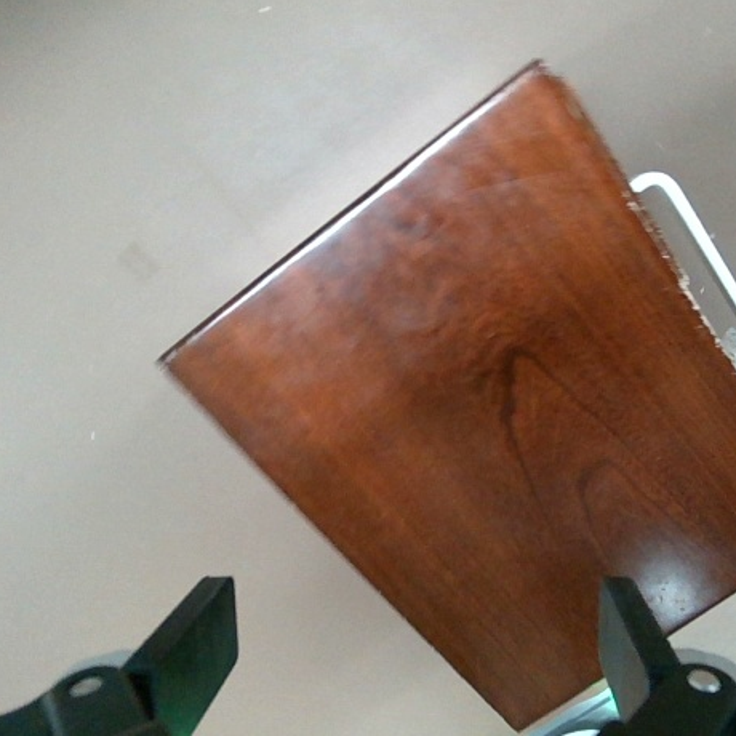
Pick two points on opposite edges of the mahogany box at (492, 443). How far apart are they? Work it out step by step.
Actual span ≈ 25.2 cm
Edges: (347, 558), (685, 292)
Apparent span = sqrt((685 - 347)^2 + (558 - 292)^2) = 430 px
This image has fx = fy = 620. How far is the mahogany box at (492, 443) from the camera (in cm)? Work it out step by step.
Distance from the camera = focal length * actual span / apparent span = 620 * 25.2 / 430 = 36.3 cm
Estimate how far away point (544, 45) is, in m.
0.495
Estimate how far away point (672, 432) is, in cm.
36.8
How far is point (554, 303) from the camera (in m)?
0.341
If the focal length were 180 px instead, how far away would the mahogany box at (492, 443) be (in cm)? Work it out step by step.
Distance from the camera = focal length * actual span / apparent span = 180 * 25.2 / 430 = 10.5 cm
